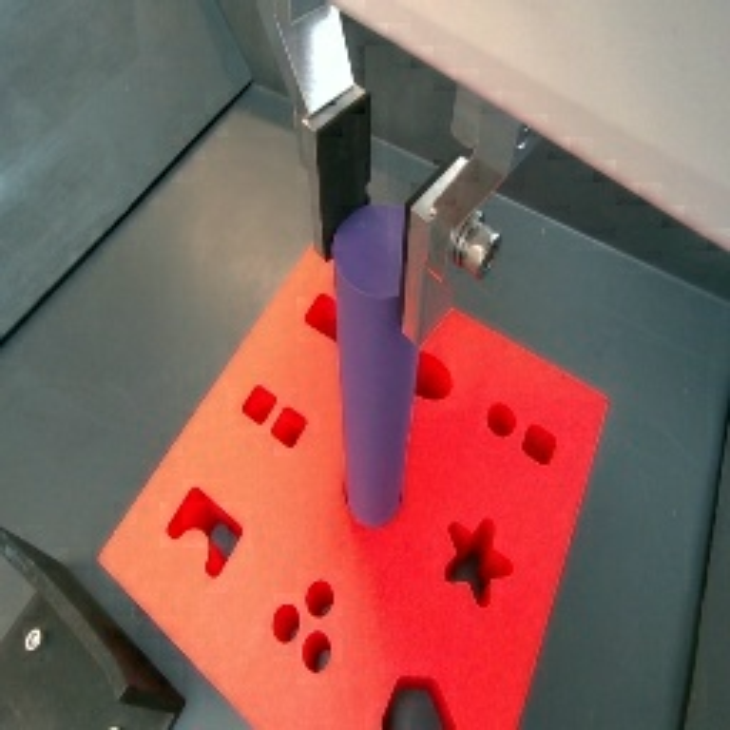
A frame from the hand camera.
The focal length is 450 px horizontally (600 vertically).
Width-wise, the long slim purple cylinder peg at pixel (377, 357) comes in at 2.7 cm.
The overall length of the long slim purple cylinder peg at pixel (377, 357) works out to 14.1 cm.
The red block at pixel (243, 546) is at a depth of 25.3 cm.
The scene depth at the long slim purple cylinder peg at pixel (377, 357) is 15.4 cm.
